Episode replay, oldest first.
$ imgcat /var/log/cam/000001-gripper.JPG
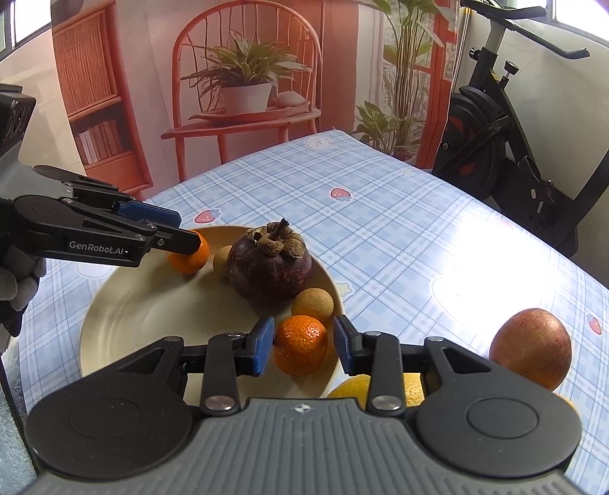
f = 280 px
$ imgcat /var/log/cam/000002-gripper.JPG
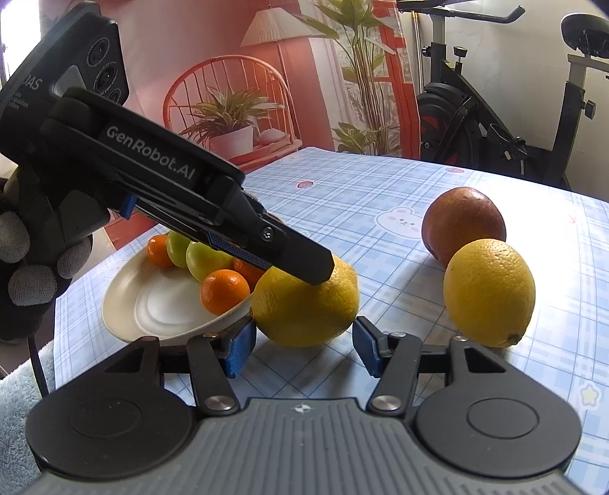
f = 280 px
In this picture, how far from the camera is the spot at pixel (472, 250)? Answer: about 0.140m
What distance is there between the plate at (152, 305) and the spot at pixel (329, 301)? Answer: about 0.200m
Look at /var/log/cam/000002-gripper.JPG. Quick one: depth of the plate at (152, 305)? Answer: about 0.250m
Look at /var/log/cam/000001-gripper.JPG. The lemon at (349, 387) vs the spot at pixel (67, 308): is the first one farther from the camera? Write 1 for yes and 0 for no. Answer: 0
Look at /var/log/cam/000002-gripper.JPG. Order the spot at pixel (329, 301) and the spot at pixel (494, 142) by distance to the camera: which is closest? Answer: the spot at pixel (329, 301)
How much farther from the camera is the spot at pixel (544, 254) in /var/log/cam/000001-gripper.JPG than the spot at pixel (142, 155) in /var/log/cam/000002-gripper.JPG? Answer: 0.181m
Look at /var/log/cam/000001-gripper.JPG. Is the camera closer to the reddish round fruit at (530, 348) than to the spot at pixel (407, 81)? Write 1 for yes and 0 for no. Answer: 1
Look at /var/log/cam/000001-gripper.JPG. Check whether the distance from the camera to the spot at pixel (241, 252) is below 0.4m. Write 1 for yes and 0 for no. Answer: 1
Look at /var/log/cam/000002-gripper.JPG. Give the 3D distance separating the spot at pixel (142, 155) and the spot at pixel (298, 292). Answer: about 0.088m
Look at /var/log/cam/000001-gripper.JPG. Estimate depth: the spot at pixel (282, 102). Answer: about 0.753m
